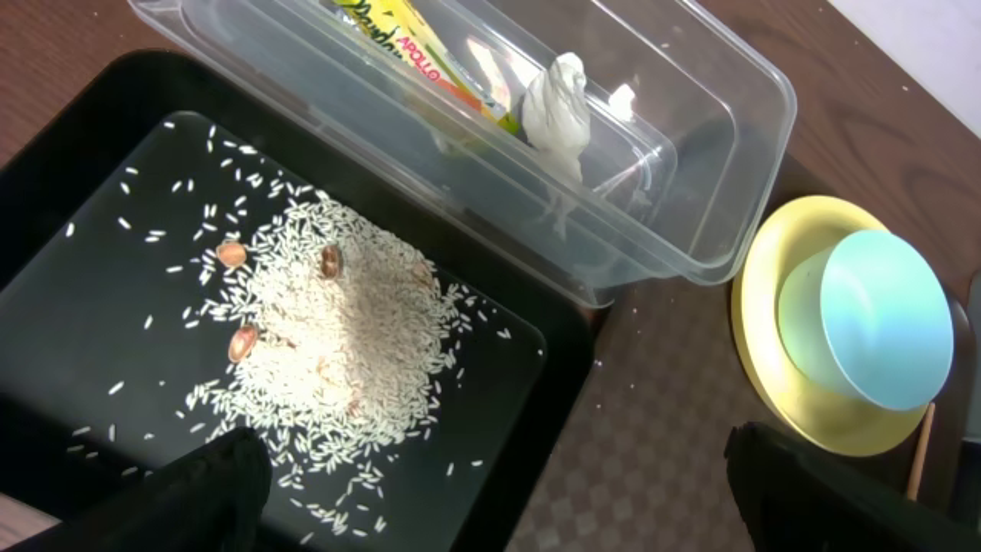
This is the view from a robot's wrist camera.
How far must I translate sideways so my jaws align with the black tray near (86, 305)? Give it in centimeters. Tell me briefly.
Answer:
About 19.9 centimetres to the left.
How far to the side of the end effector does the light blue bowl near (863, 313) lie? Give it in centimeters. Tell me briefly.
Answer:
It comes to 27.8 centimetres to the right.
What is the remaining forward travel for the fingers to reach the black tray? Give it in centimeters. Tell me briefly.
Answer:
I'd say 13.8 centimetres.
The yellow plate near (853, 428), left of the hand or right of it? Tell me briefly.
Answer:
right
How far into the scene is the yellow plate, counting from the camera? Give it in centimeters. Tell me briefly.
Answer:
Close to 35.7 centimetres.
Would the gripper still be short of the light blue bowl after advancing 10 centimetres in the direction it points?
Answer:
yes
